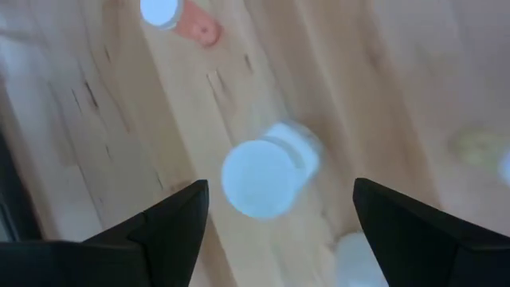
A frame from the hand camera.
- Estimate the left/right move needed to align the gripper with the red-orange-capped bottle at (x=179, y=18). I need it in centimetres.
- Left 5.8 centimetres
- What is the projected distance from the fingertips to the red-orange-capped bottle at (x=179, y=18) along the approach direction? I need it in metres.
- 0.077 metres
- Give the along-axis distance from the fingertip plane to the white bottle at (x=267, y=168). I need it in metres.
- 0.013 metres
